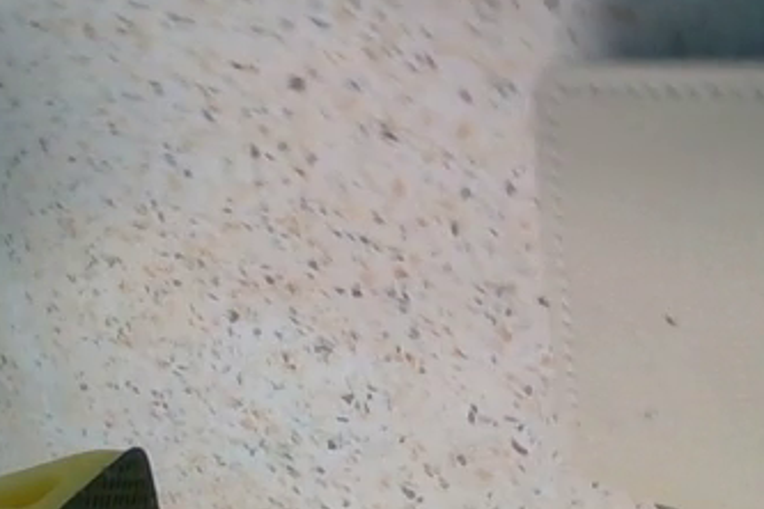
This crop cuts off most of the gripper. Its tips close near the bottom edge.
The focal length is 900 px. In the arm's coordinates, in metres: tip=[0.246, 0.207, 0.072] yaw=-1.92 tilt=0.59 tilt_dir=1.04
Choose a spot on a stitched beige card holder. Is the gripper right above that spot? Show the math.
Stitched beige card holder: pixel (723, 198)
Where the gripper would land: (678, 278)
Error right in the picture ≈ 0.006 m
Error up in the picture ≈ 0.015 m
Picture right, in the arm's axes = (cos(yaw), sin(yaw)) = (cos(-1.92), sin(-1.92)) = (-0.342, -0.940)
Picture up, in the arm's axes = (-sin(yaw), cos(yaw)) = (0.940, -0.342)
Move = error right × picture right + error up × picture up = 0.006 × (-0.342, -0.940) + 0.015 × (0.940, -0.342) = (0.012, -0.011) m
New position = tip + move = (0.246, 0.207) + (0.012, -0.011) = (0.258, 0.196) m
Distance to move = √(0.012² + (-0.011)²) = 0.016 m
Lined up (within 0.02 m)? 0.016 < 0.02, so yes
